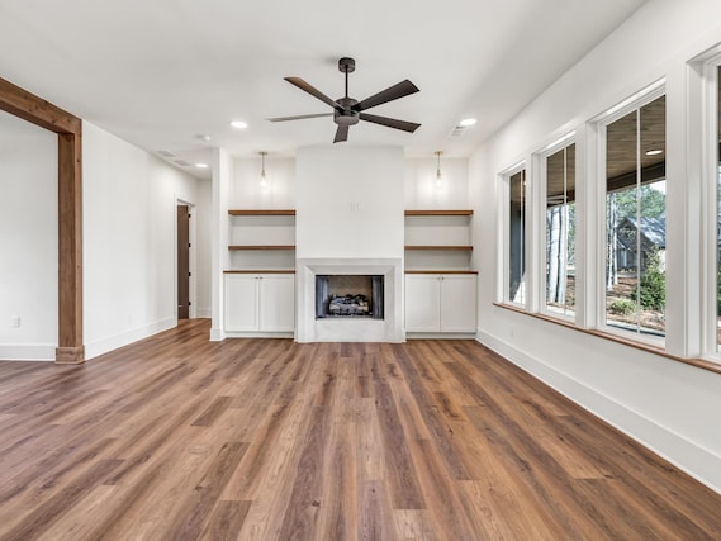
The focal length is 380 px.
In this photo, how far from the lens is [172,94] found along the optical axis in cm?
362

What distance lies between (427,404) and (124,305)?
423 centimetres

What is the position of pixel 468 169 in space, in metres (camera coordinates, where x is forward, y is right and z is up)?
(5.97, 1.65, 1.56)

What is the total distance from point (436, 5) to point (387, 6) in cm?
31

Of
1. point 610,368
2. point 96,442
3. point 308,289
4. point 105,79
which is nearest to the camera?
point 96,442

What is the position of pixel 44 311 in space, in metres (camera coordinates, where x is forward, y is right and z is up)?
(4.20, -3.52, -0.45)

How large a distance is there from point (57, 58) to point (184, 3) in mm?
1429

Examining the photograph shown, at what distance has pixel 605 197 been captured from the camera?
115 inches

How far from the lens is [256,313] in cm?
558

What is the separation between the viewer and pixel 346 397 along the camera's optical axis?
3.13 metres

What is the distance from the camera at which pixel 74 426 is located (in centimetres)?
252

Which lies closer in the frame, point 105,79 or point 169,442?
point 169,442

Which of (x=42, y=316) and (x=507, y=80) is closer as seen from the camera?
(x=507, y=80)

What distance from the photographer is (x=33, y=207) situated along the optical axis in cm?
418

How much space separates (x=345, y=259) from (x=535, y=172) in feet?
8.51

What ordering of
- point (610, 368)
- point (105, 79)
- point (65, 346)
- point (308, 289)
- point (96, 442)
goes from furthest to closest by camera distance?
point (308, 289)
point (65, 346)
point (105, 79)
point (610, 368)
point (96, 442)

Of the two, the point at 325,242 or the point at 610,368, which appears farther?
the point at 325,242

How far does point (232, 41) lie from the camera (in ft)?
9.04

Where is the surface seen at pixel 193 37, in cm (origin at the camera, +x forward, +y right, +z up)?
(270, -119, 165)

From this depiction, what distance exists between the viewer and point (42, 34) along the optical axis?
8.65 ft

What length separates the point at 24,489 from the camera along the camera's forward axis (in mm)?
1818

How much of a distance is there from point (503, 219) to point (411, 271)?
153cm

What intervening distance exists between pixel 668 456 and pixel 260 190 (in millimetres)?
5557
